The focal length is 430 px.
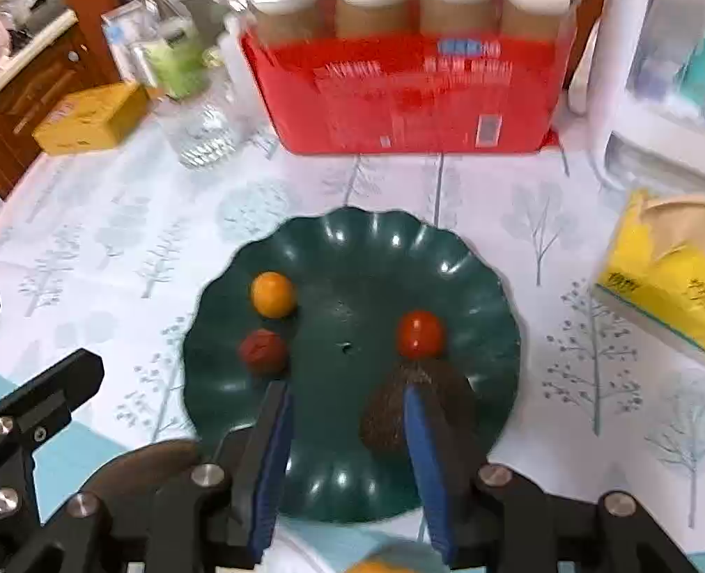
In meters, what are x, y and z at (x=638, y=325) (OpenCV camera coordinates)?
(0.231, 0.032, 0.287)

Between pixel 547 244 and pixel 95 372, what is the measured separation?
341 millimetres

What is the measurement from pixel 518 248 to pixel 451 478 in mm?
297

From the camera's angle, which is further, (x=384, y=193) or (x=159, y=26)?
(x=159, y=26)

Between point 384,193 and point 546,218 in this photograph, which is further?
point 384,193

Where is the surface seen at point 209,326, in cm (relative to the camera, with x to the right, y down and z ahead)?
(-11.0, 3.1, 31.5)

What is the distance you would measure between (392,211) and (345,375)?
0.14 metres

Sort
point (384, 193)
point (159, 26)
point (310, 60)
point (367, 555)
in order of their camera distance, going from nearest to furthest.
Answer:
point (367, 555), point (310, 60), point (384, 193), point (159, 26)

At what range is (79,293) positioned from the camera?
1.230 feet

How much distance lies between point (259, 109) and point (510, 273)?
35.0cm

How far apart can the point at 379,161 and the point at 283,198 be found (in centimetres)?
10.3

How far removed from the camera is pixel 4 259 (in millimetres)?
425

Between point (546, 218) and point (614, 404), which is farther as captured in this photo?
point (546, 218)

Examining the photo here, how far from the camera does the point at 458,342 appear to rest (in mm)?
295

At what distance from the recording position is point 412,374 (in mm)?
238

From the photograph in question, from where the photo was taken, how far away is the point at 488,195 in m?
0.38

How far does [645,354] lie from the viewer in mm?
276

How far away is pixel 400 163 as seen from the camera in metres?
0.41

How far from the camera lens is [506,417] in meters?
0.25

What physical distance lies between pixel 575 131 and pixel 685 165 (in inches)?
6.31

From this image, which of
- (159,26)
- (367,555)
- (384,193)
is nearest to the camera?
(367,555)

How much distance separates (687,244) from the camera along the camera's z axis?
0.24 meters

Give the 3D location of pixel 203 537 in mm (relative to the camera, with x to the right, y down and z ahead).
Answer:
(-26, 45, 63)
